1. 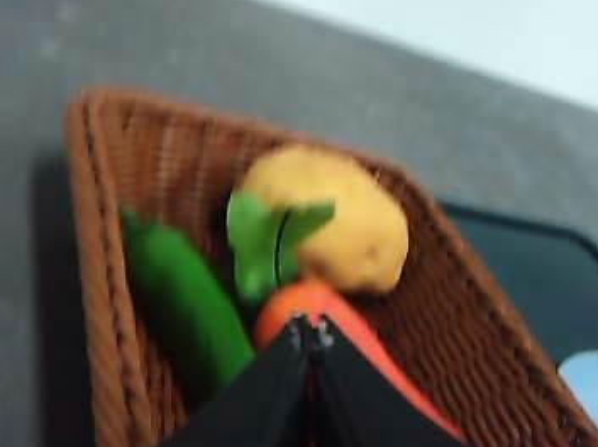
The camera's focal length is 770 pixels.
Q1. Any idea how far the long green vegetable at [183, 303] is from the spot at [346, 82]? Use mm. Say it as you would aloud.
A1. Four hundred fifty-three millimetres.

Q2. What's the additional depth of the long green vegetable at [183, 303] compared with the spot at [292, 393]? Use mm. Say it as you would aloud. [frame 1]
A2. One hundred eighty-three millimetres.

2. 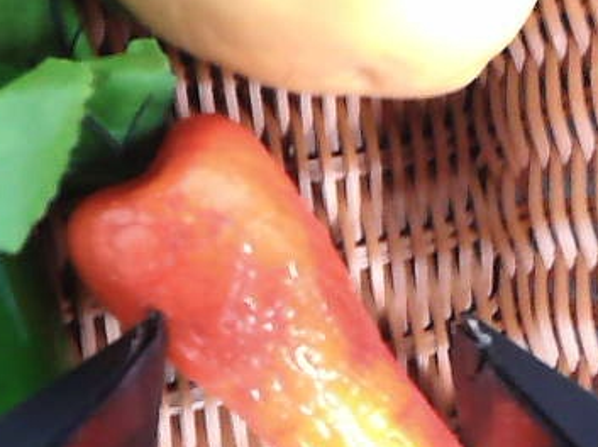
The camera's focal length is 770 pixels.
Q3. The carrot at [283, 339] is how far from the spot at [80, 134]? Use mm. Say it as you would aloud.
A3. Forty-seven millimetres.

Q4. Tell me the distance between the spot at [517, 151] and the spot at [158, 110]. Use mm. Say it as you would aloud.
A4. Seventy-seven millimetres.

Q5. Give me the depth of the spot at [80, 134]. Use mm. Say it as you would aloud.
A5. One hundred twenty-seven millimetres.

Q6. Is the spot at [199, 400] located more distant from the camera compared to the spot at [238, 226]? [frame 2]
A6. Yes.

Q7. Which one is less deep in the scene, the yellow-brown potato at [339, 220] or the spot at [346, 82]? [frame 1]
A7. The yellow-brown potato at [339, 220].

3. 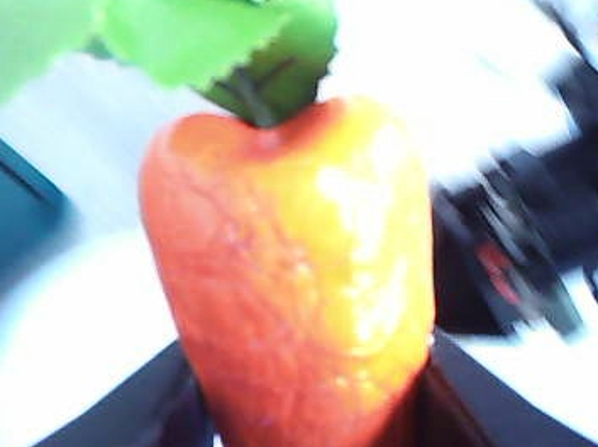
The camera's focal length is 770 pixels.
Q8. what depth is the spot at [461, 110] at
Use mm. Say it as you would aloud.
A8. Seven hundred sixty-five millimetres.

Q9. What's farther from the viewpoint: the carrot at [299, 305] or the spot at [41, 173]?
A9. The spot at [41, 173].

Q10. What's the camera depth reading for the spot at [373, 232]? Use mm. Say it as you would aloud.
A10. Ninety-one millimetres.

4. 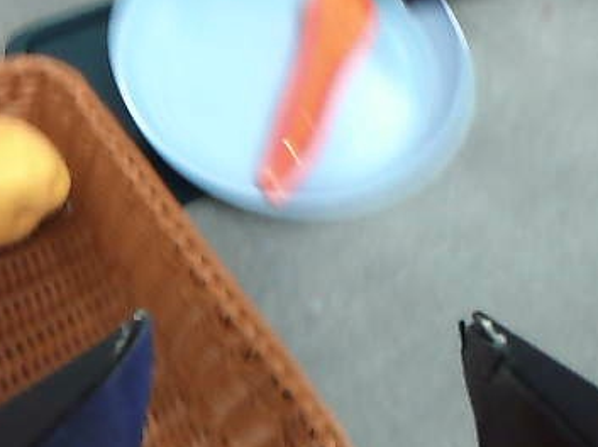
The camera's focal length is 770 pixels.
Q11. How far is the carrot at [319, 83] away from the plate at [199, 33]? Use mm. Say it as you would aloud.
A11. Ninety-five millimetres.

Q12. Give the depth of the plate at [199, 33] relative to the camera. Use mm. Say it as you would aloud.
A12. Five hundred sixteen millimetres.

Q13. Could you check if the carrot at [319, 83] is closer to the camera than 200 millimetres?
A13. No.

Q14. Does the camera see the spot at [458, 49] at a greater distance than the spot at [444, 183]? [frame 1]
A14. Yes.

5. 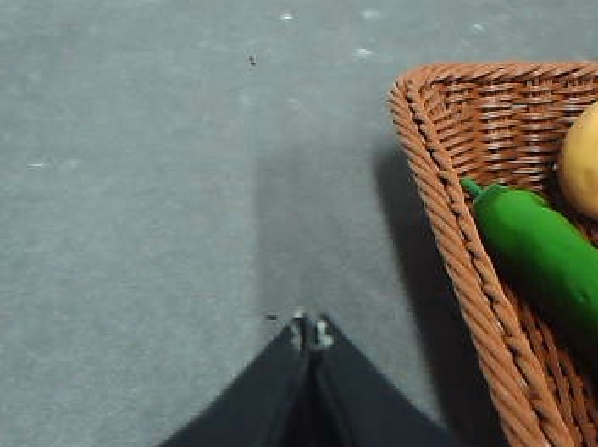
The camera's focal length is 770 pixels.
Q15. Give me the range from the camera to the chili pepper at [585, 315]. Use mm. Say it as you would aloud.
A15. Two hundred fifty-eight millimetres.

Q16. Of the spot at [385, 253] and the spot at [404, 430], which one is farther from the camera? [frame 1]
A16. The spot at [385, 253].

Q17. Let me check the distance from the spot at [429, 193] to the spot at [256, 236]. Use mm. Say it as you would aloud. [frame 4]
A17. One hundred fourteen millimetres.

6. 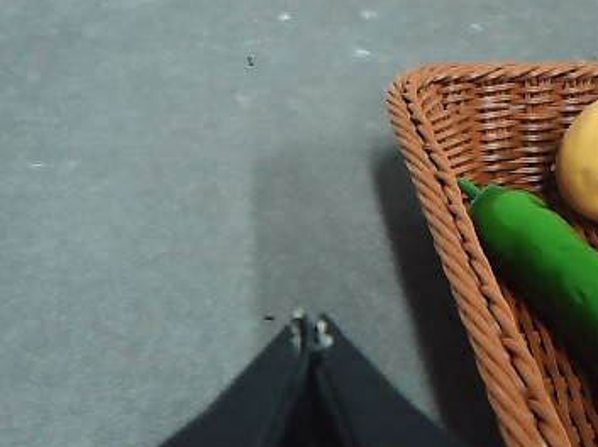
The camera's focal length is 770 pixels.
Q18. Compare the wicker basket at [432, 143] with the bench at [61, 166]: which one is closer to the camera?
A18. The wicker basket.

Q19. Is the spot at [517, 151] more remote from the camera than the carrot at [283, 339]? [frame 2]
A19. Yes.

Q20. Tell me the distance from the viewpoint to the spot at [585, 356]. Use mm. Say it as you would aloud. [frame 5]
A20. Two hundred sixty-three millimetres.

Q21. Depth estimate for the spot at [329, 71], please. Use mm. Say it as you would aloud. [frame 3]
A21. Ninety-two millimetres.

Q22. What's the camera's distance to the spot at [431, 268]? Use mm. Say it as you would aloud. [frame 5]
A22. Three hundred thirty-four millimetres.

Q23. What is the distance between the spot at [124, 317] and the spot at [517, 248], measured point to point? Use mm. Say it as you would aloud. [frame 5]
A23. One hundred fifty-four millimetres.

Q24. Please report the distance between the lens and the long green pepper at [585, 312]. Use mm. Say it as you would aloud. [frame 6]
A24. Two hundred fifty-eight millimetres.

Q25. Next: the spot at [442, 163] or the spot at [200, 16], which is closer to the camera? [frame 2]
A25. The spot at [200, 16].

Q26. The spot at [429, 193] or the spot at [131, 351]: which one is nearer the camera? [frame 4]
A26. The spot at [131, 351].

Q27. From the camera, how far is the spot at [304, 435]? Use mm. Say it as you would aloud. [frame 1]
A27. One hundred seventeen millimetres.

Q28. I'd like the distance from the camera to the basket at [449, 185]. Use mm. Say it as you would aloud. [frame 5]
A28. Two hundred seventy millimetres.

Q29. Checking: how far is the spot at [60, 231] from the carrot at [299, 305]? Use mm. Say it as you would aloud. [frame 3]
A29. Three hundred eighty-one millimetres.

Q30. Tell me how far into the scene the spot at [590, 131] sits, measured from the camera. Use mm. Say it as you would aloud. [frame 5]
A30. Three hundred seventeen millimetres.

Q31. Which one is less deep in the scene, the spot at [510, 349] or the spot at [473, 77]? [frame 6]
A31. The spot at [510, 349].

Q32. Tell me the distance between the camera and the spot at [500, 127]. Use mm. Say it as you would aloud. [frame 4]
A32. Five hundred eighteen millimetres.

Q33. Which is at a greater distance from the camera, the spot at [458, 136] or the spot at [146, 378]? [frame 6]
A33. The spot at [458, 136].

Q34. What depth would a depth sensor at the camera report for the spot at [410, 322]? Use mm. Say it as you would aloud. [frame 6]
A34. Three hundred seven millimetres.

